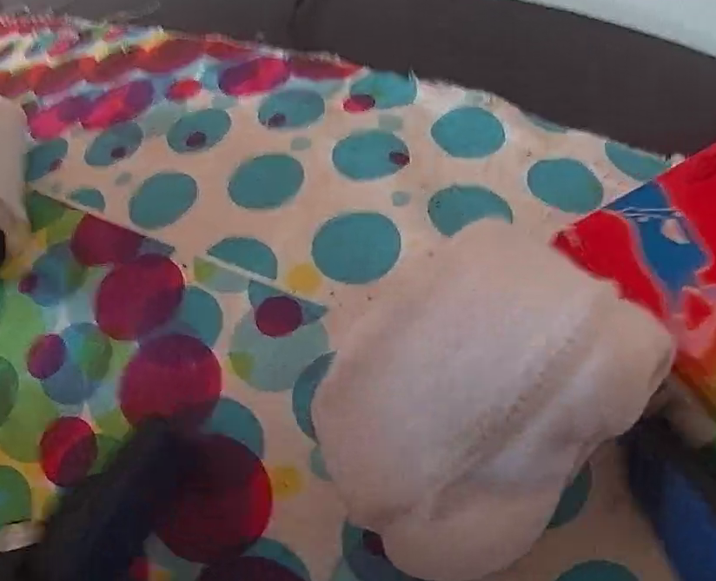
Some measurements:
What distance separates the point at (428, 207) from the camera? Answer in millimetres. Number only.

151

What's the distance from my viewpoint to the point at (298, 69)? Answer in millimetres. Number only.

196

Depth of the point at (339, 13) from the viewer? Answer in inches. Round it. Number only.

9

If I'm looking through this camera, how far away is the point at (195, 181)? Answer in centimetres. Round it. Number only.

17

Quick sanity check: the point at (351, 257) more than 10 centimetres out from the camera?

yes

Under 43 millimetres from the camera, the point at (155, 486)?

no

